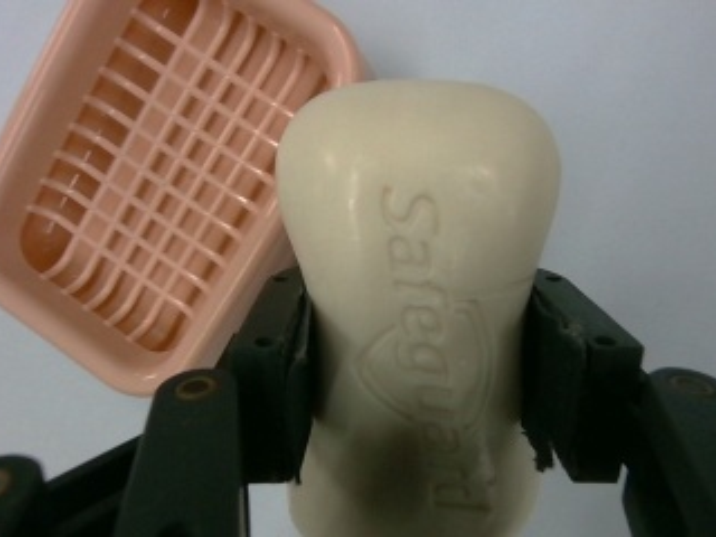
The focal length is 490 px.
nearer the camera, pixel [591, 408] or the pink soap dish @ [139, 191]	pixel [591, 408]
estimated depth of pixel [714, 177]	14 cm
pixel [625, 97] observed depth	14 cm
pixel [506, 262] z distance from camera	7 cm
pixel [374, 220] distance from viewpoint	7 cm
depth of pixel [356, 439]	8 cm
